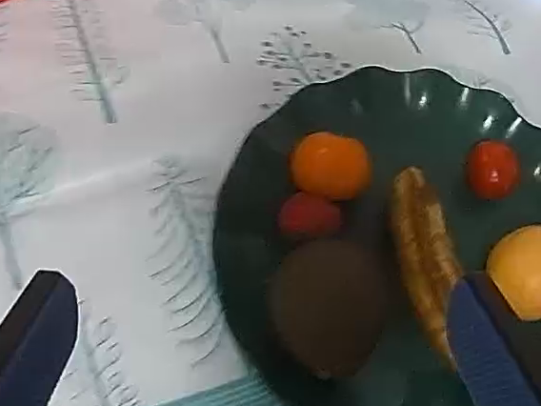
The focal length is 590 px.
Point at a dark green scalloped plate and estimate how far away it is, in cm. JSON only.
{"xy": [403, 400], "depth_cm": 28.1}
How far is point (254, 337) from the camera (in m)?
0.29
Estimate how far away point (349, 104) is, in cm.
37.4
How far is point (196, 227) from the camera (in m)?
0.35
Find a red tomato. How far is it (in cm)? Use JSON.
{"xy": [493, 172], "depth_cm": 34.1}
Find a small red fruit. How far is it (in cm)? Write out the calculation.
Position in the image: (308, 215)
Edge pixels: (278, 216), (342, 216)
Apparent size = 342 − 278 = 64 px
True size ≈ 3.6 cm
Depth = focal length × true size / apparent size = 590 × 3.6 / 64 = 33.2 cm
